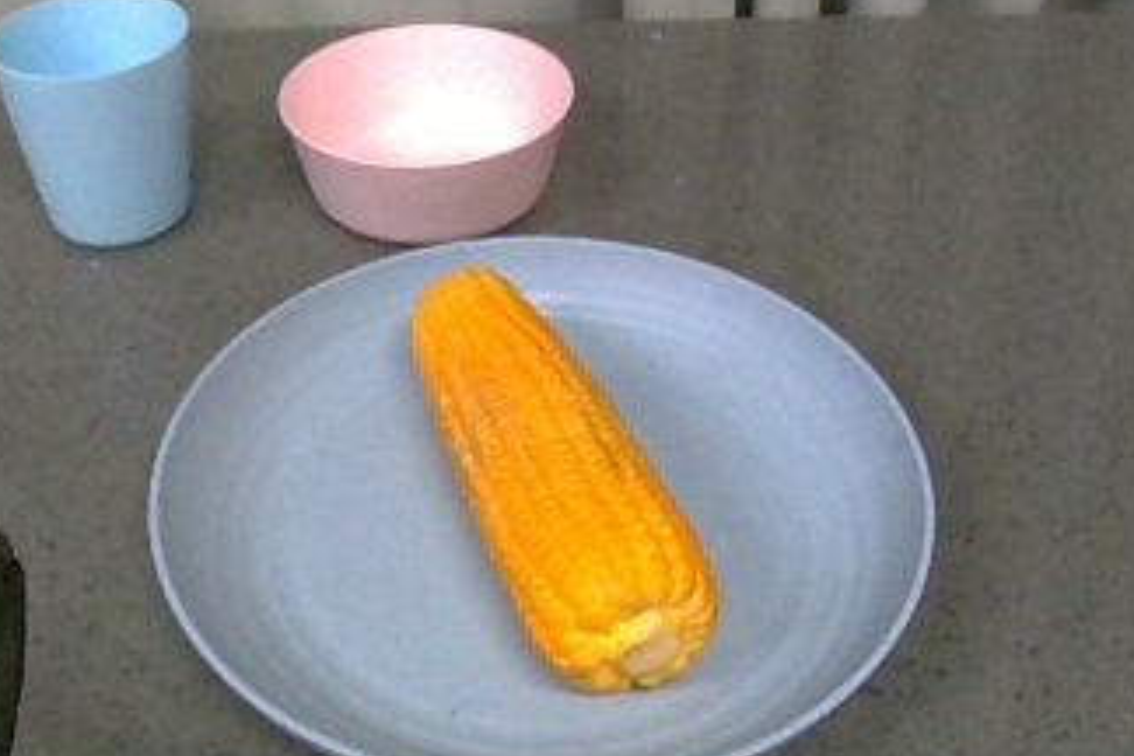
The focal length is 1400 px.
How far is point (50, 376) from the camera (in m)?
0.486
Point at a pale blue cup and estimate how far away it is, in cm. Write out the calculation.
Position in the image: (96, 110)
Opposite edges: (8, 119), (190, 119)
Apparent span = 190 - 8 = 182 px
Physical span ≈ 6.7 cm
Distance from the camera = focal length × physical span / apparent span = 1400 × 6.7 / 182 = 51.5 cm
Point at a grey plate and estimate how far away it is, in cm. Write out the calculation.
Position in the image: (306, 554)
Opposite edges: (148, 521), (936, 521)
Apparent span = 936 - 148 = 788 px
Physical span ≈ 21.7 cm
Distance from the camera = focal length × physical span / apparent span = 1400 × 21.7 / 788 = 38.6 cm
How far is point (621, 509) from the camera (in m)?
0.359
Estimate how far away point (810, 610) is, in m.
0.382
